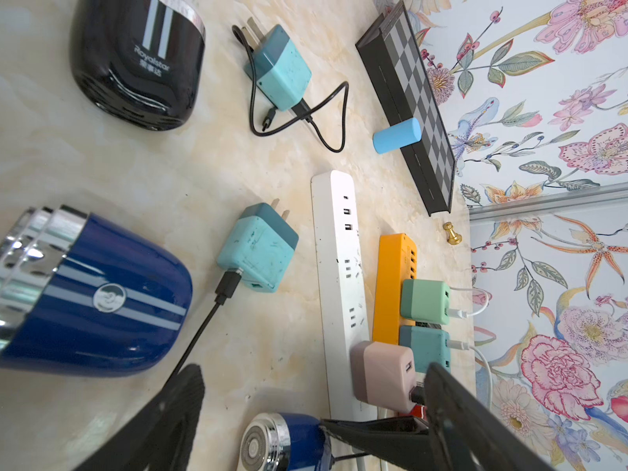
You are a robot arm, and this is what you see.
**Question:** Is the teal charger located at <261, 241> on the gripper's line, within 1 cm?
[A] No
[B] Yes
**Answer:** A

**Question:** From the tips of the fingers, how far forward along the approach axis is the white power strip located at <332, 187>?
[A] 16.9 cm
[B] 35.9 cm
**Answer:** A

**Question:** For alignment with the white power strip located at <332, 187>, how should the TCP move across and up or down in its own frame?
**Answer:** 1.6 cm right / 1.2 cm up.

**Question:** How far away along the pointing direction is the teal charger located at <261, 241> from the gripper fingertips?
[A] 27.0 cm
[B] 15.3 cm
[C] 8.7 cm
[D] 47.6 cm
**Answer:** C

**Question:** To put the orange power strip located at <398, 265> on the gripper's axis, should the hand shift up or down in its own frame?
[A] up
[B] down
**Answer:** B

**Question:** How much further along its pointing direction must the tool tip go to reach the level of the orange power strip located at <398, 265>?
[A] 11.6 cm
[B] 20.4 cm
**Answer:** B

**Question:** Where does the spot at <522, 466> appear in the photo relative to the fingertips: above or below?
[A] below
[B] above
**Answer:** A

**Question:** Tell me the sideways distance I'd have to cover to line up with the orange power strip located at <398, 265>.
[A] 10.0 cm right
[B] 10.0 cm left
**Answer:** A

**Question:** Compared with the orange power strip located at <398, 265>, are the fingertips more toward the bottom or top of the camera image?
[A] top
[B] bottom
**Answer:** B

